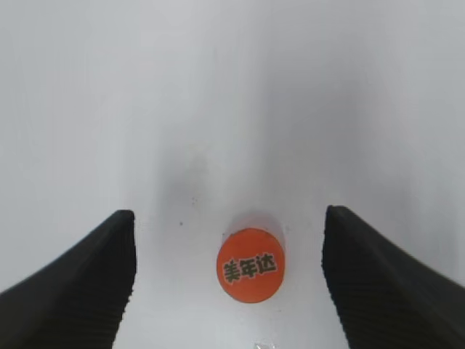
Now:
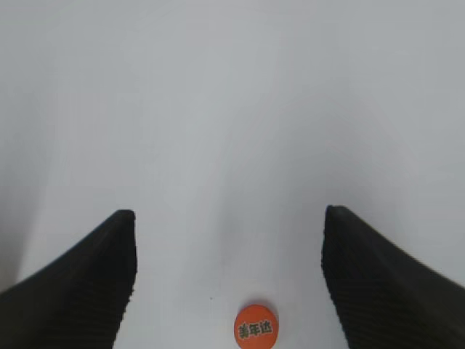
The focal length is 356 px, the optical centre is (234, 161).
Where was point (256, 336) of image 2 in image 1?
[251, 277]
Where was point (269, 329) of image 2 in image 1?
[271, 266]
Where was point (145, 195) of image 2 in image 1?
[66, 80]
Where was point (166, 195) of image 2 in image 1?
[99, 78]
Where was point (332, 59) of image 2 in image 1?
out of view
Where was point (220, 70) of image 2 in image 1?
out of view
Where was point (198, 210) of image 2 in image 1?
[151, 97]
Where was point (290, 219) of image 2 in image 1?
[298, 101]
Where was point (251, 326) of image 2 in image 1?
[242, 264]
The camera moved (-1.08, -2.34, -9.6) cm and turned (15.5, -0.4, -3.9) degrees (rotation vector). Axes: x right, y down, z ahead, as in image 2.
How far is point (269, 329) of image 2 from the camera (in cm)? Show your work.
Same point in image 1: (271, 266)
Lens distortion: small
Without the rotation = (271, 266) rotated by (-15.5, 0.4, 3.9) degrees = (267, 386)
Disparity in y = 386 - 329 = 57 px
Pixels from centre = 386 - 161 = 225 px
Depth = (focal length * move down - pixels from centre * move ahead) / disparity = (356 * (-2.34) - 225 * (-9.6)) / 57 = (-833.04 - (-2160)) / 57 = 1326.96 / 57 = 23.3 cm
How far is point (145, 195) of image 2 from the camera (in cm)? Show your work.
Same point in image 1: (66, 80)
Lens distortion: small
Without the rotation = (66, 80) rotated by (-15.5, 0.4, 3.9) degrees = (76, 167)
Disparity in x = 76 - 145 = -69 px
Pixels from centre = 76 - 234 = -158 px
Depth = (focal length * move right - pixels from centre * move ahead) / disparity = (356 * (-1.08) - (-158) * (-9.6)) / (-69) = (-384.48 - 1516.8) / (-69) = -1901.28 / (-69) = 27.6 cm
